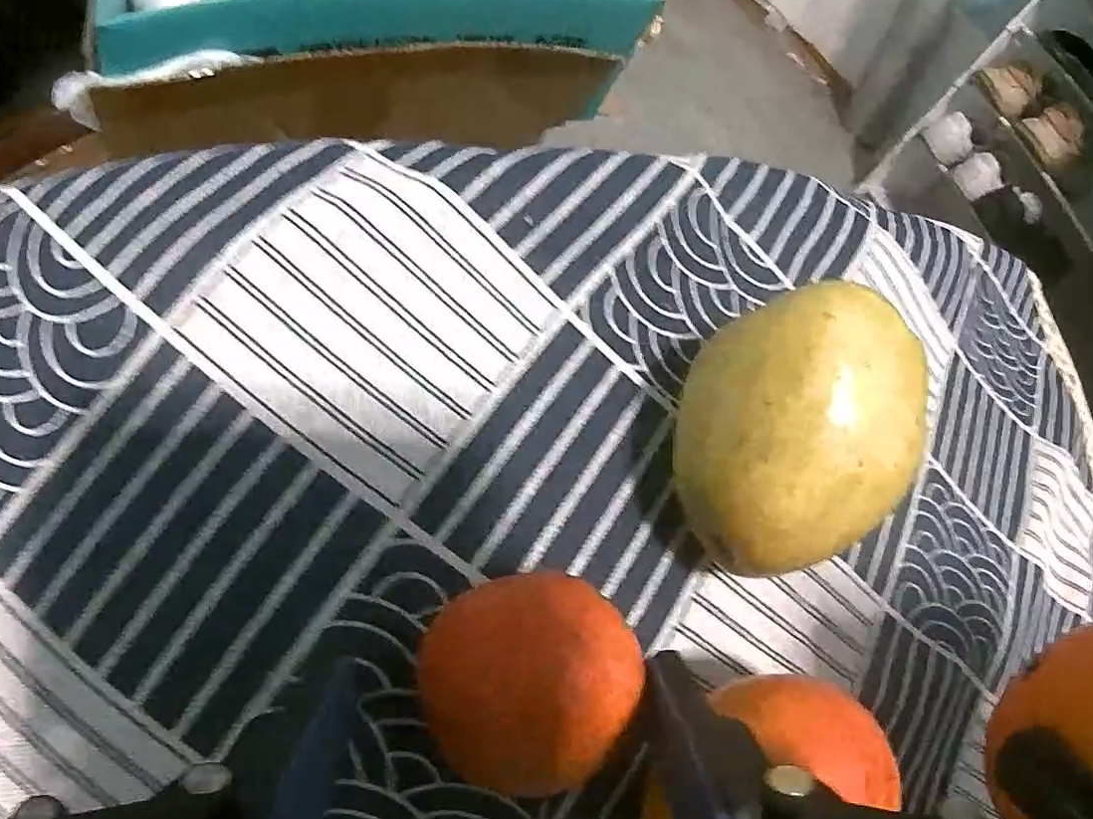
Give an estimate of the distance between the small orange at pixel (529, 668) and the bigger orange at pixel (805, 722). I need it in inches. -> 2.3in
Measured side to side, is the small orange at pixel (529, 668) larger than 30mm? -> yes
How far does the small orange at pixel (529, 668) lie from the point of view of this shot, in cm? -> 10.2cm
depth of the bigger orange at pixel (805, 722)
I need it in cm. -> 10.5cm
